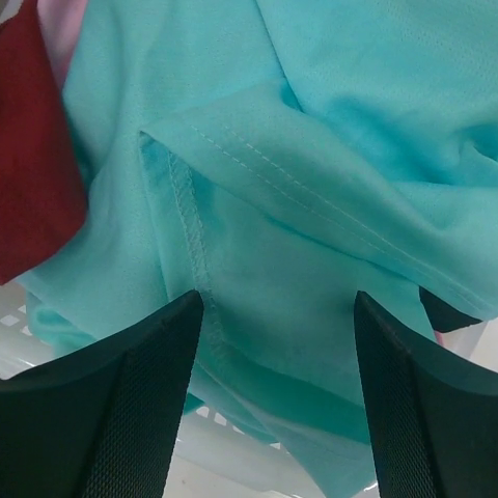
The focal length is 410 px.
Q1. If the dark red t-shirt located at (11, 176) were knocked straight sideways toward the farther of the photo's left and right edges, which edge would it head for, left or right?
A. left
B. right
A1. B.

Q2. To centre the white lattice basket located at (1, 332) in a zoomed-in view, which direction should the image itself be dragged, left or right?
A. left
B. right
A2. B.

Q3. If the image were rotated by four quarter turns, would the white lattice basket located at (1, 332) sit on the left or right?
A. left
B. right
A3. A.

